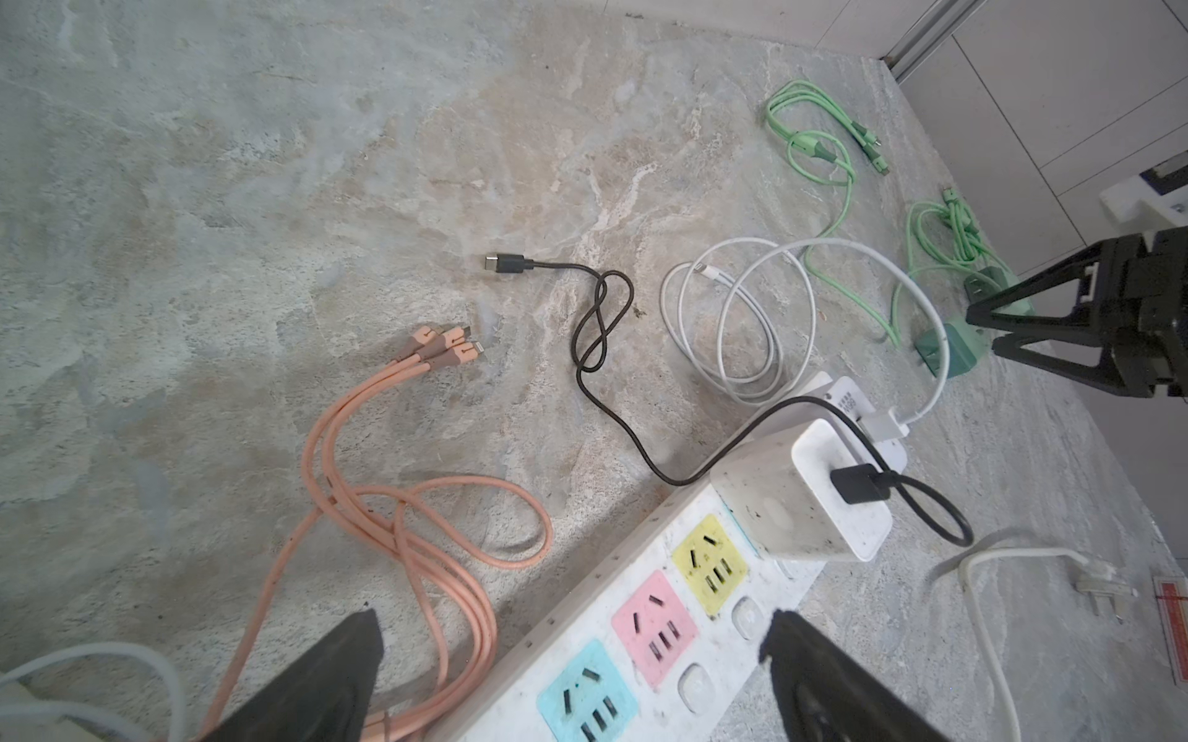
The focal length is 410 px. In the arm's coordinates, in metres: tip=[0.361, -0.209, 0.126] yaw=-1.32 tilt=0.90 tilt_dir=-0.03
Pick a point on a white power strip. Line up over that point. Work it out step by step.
White power strip: pixel (567, 689)
Where the gripper would land: (489, 606)
Offset right in the picture ≈ 0.031 m
Offset up in the picture ≈ -0.030 m
Picture right, in the arm's axes = (cos(yaw), sin(yaw)) = (cos(-1.32), sin(-1.32)) = (0.248, -0.969)
Picture up, in the arm's axes = (-sin(yaw), cos(yaw)) = (0.969, 0.248)
Move = offset right × picture right + offset up × picture up = 0.031 × (0.248, -0.969) + (-0.030) × (0.969, 0.248) = (-0.021, -0.037) m
Target = tip + move = (0.361, -0.209) + (-0.021, -0.037) = (0.340, -0.246) m
Length of the move = √((-0.021)² + (-0.037)²) = 0.043 m
Lined up to begin with (within 0.02 m)? 0.043 ≥ 0.02, so no
